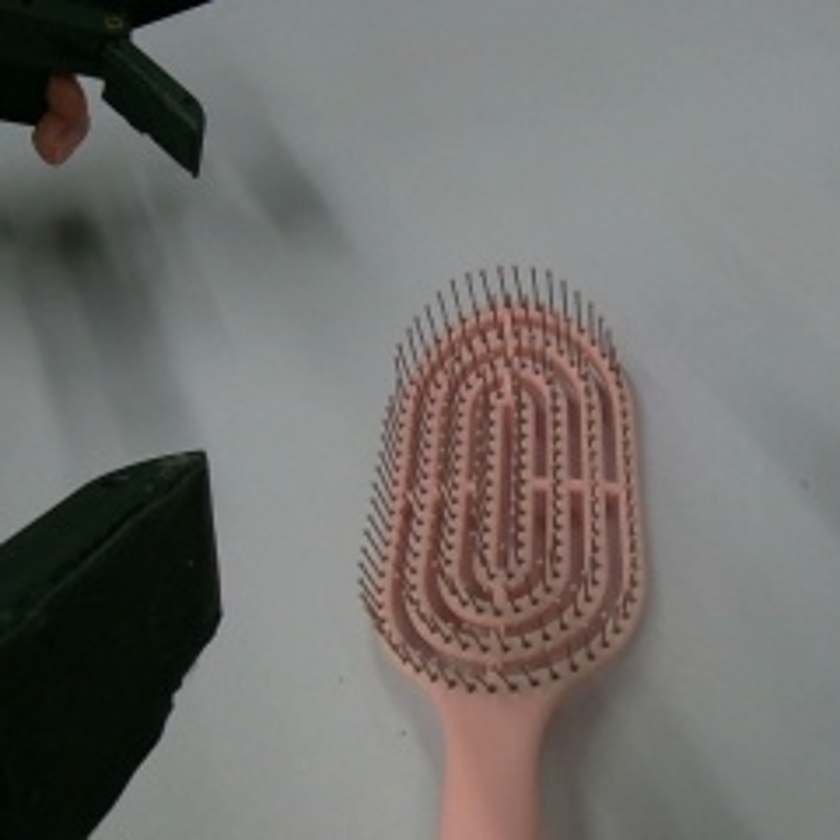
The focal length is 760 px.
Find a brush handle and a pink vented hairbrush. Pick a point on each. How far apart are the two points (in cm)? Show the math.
Brush handle: pixel (491, 726), depth ≈ 16.6 cm
Pink vented hairbrush: pixel (502, 568), depth ≈ 19.4 cm
Difference across the image ≈ 2.9 cm
Depth difference = 19.4 − 16.6 = 2.8 cm
Distance = √(difference across the image² + depth difference²) = √(2.9² + 2.8²) = 4.0 cm
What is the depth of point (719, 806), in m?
0.17
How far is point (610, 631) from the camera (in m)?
0.18
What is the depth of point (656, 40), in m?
0.34
